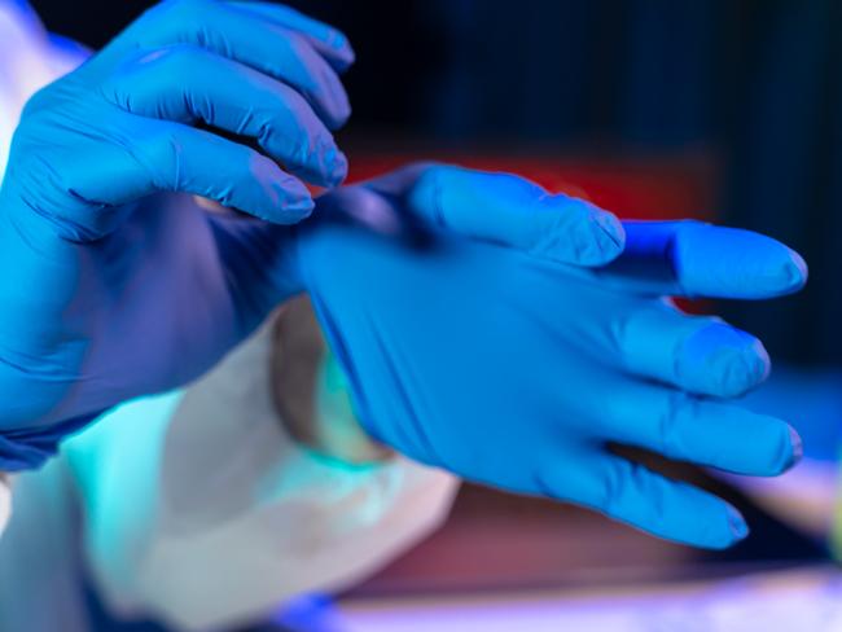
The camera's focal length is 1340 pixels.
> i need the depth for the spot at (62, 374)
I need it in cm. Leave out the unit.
42.5
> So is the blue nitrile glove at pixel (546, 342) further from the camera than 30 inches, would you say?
no
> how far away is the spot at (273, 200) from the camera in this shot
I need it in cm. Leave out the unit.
40.4
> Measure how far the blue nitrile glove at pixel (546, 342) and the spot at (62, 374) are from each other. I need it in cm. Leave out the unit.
16.3
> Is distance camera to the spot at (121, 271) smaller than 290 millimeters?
no
